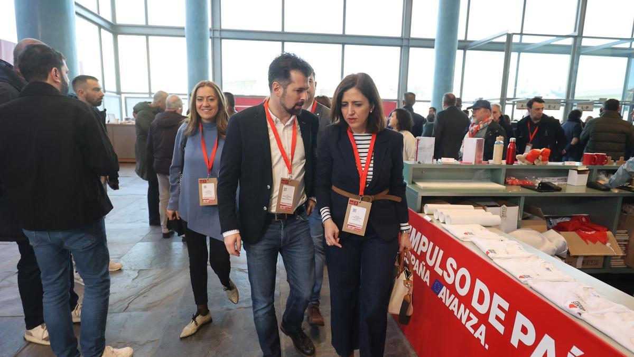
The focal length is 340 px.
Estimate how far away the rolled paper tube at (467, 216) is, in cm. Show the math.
Edges: (443, 215), (500, 218)
Actual size ≈ 38.3 cm
Size in pixels = √((500 − 443)² + (218 − 215)²) = 57 px
Distance = focal length × actual size ÷ size in pixels = 340 × 38.3 ÷ 57 = 228.5 cm
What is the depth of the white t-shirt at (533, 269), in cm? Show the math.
Edges: (493, 260), (573, 280)
Actual size ≈ 38.0 cm
Size in pixels = √((573 − 493)² + (280 − 260)²) = 82 px
Distance = focal length × actual size ÷ size in pixels = 340 × 38.0 ÷ 82 = 157.6 cm
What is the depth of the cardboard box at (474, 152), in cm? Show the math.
Edges: (472, 137), (472, 164)
Actual size ≈ 21.5 cm
Size in pixels = 164 − 137 = 27 px
Distance = focal length × actual size ÷ size in pixels = 340 × 21.5 ÷ 27 = 270.7 cm
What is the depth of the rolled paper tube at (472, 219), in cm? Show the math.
Edges: (444, 215), (501, 219)
Actual size ≈ 37.7 cm
Size in pixels = √((501 − 444)² + (219 − 215)²) = 57 px
Distance = focal length × actual size ÷ size in pixels = 340 × 37.7 ÷ 57 = 224.9 cm
